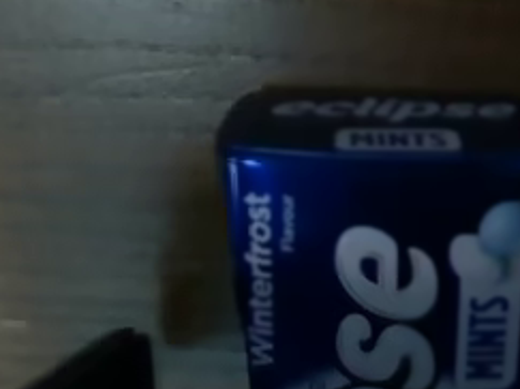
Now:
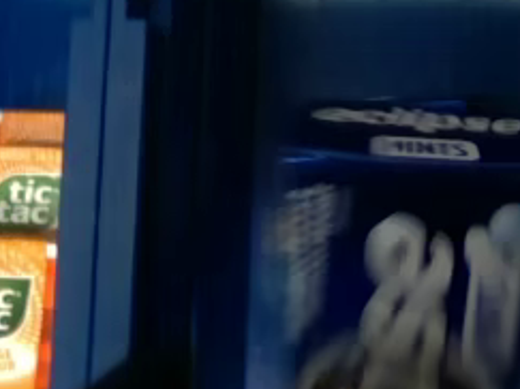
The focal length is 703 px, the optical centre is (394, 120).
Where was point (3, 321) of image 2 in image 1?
out of view
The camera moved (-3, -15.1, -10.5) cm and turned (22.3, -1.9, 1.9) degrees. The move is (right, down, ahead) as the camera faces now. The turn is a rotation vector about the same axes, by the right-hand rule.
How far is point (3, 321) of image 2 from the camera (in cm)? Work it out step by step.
Match in image 1: out of view, so can't triangulate
Depth ≈ 15.8 cm
